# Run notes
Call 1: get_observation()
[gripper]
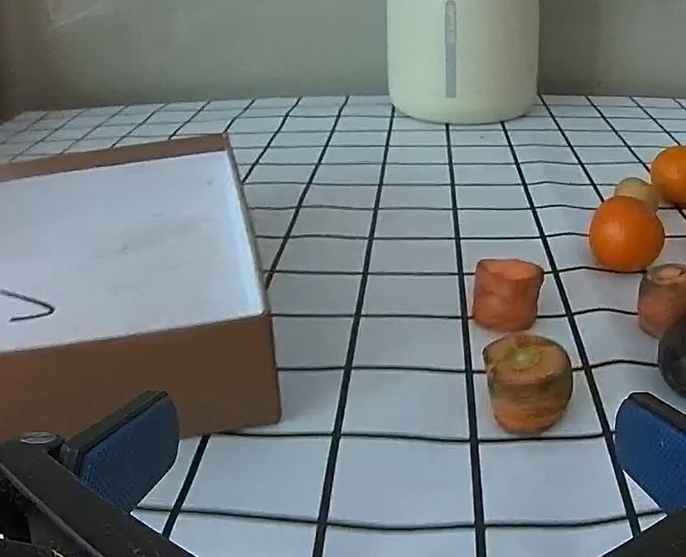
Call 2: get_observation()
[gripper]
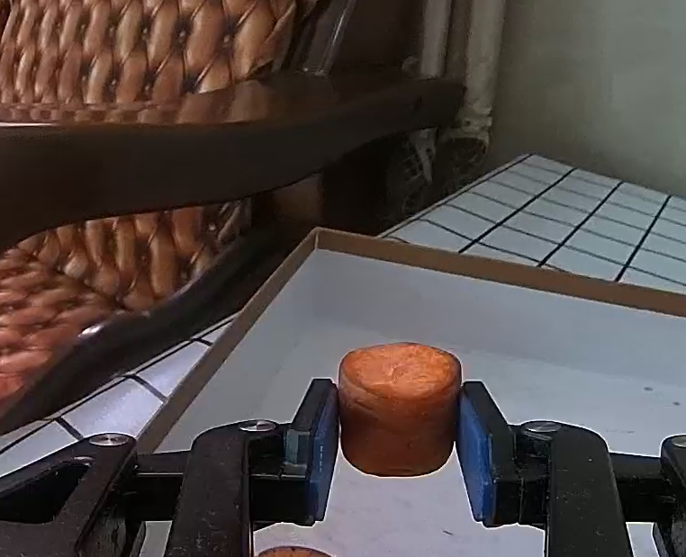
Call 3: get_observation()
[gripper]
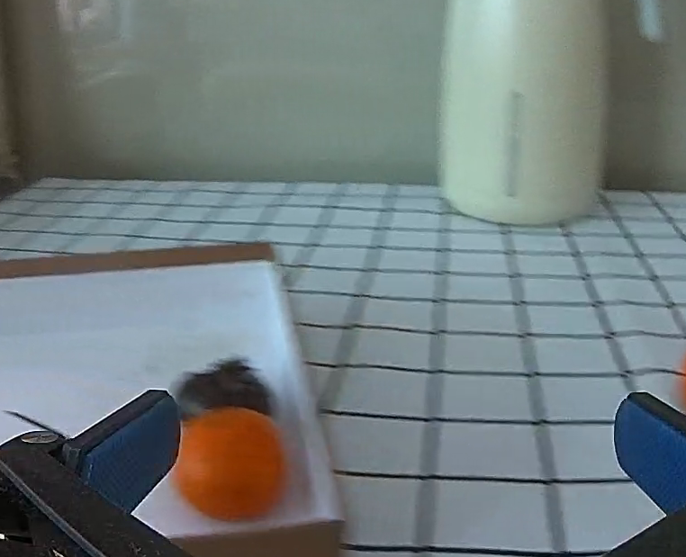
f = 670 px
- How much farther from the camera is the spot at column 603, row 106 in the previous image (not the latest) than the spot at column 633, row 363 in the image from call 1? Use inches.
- 13.9 in
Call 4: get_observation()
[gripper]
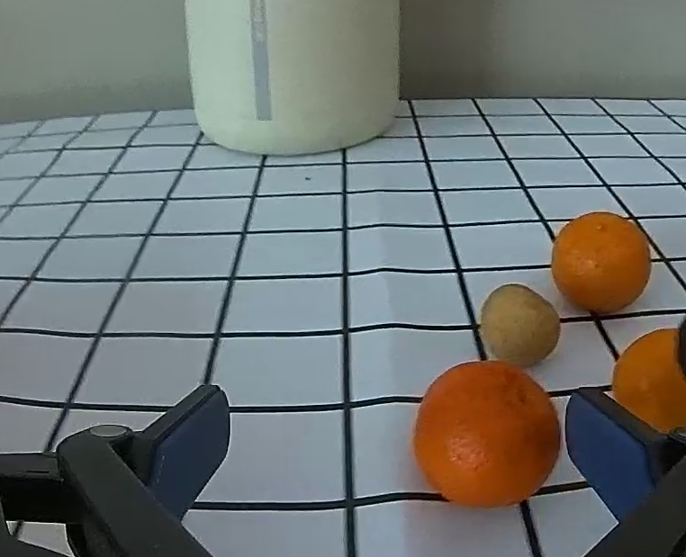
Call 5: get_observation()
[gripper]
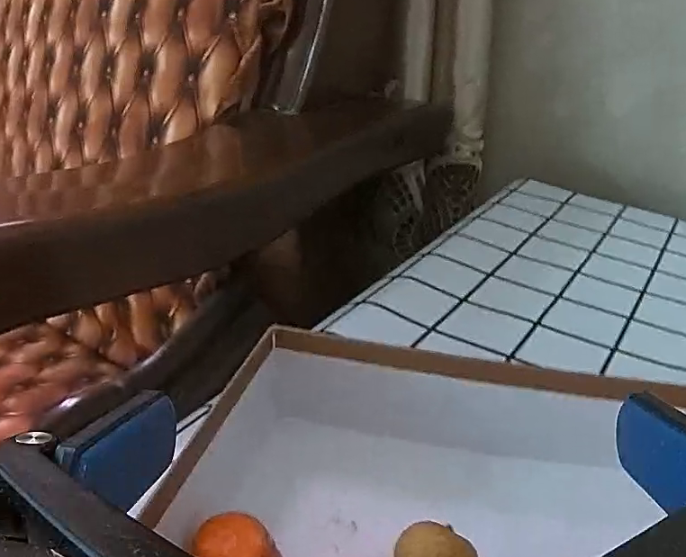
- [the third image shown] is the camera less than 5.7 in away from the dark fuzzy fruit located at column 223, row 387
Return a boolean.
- false
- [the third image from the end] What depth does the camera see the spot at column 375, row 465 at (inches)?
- approx. 10.3 in
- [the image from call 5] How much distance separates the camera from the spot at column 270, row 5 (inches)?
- approx. 18.9 in
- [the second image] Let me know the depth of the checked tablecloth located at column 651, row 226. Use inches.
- approx. 19.2 in
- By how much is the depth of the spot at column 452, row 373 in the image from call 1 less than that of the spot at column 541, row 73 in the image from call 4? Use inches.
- 9.4 in
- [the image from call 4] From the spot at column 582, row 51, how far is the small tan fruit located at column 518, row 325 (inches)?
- approx. 14.3 in
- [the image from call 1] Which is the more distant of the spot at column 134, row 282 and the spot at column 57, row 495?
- the spot at column 134, row 282
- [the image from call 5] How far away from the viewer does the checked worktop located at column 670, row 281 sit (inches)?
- approx. 16.7 in
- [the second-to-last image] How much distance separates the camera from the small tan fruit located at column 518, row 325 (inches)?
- approx. 8.4 in
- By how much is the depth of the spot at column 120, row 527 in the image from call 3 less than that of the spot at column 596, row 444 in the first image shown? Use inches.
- 5.6 in
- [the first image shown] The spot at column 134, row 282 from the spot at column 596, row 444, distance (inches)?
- approx. 9.2 in
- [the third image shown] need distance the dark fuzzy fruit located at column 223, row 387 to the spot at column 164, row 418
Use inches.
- approx. 5.3 in
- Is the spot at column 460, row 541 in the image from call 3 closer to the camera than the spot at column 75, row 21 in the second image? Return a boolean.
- true
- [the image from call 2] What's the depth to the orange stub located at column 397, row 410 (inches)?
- approx. 5.3 in
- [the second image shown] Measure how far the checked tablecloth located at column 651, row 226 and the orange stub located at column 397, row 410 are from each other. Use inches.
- approx. 16.8 in
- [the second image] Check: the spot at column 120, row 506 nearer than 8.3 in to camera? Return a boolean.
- true
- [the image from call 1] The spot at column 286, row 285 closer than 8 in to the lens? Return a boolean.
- false
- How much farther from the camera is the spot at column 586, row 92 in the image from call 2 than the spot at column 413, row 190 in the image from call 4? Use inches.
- 10.4 in
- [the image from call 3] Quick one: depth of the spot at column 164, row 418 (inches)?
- approx. 5.1 in
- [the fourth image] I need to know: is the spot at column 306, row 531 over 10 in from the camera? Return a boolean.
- false
